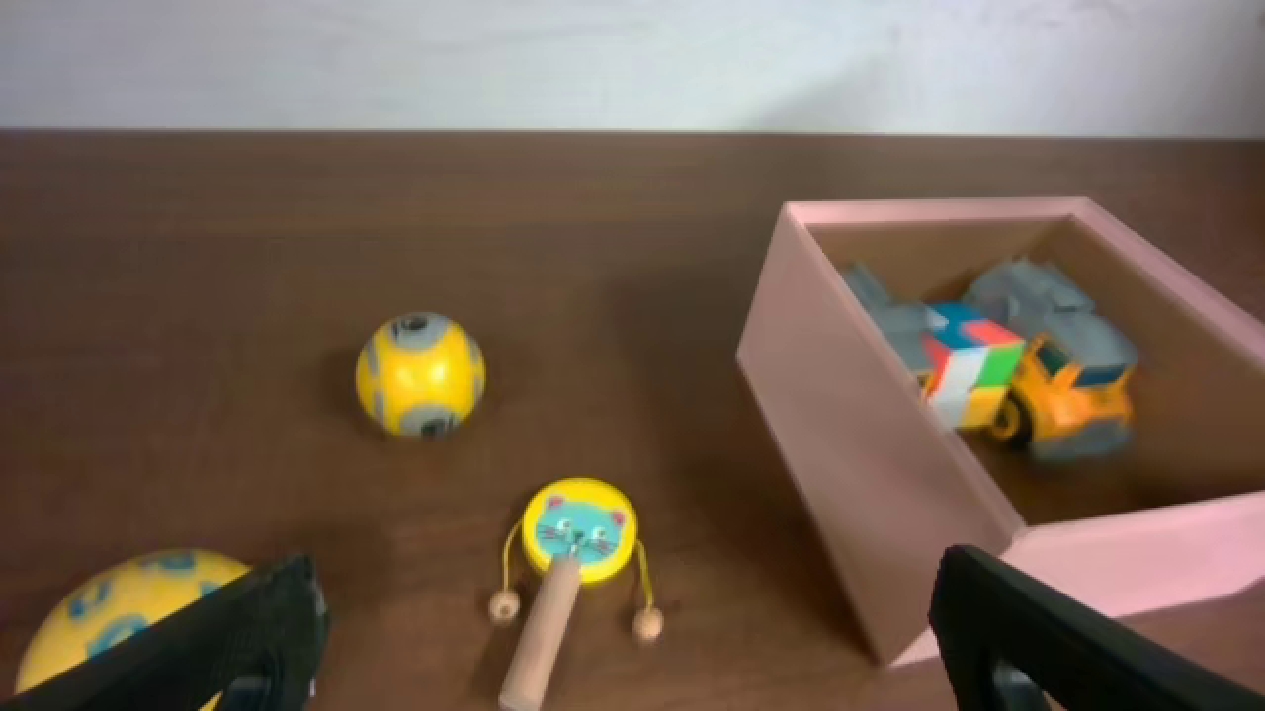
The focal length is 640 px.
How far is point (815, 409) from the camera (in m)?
0.29
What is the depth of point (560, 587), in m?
0.25
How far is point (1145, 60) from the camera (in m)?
0.66
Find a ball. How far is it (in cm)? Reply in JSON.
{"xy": [420, 366], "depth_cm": 27.7}
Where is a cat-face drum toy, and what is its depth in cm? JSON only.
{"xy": [578, 524], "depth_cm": 27.7}
